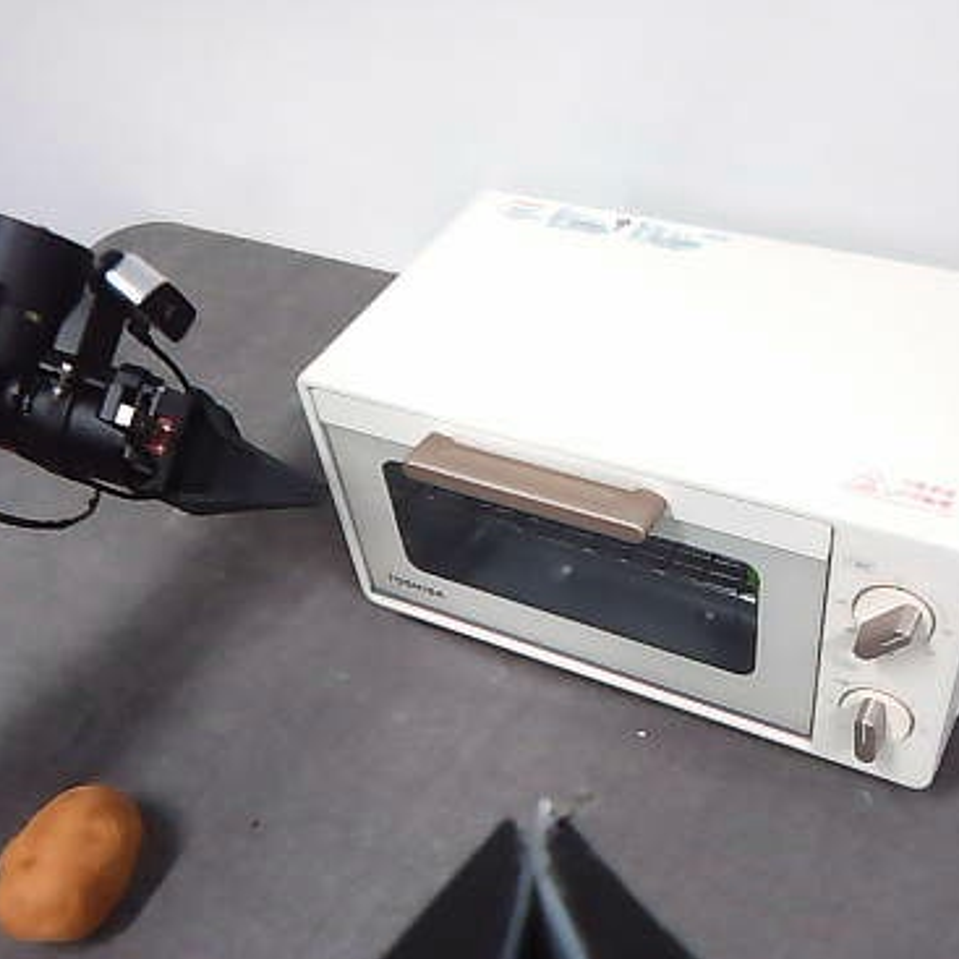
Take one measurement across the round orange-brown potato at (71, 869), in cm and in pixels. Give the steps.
Actual size ≈ 6.5 cm
Edges: (24, 826), (114, 909)
Size in pixels = √((114 − 24)² + (909 − 826)²) = 122 px
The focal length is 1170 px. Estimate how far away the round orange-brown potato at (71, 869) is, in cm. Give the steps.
Depth = focal length × actual size ÷ size in pixels = 1170 × 6.5 ÷ 122 = 62.3 cm
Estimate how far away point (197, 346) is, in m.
1.01
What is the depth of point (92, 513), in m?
0.87
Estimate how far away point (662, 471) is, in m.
0.55
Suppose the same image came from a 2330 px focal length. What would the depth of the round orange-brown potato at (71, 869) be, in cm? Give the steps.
Depth = focal length × actual size ÷ size in pixels = 2330 × 6.5 ÷ 122 = 124.1 cm
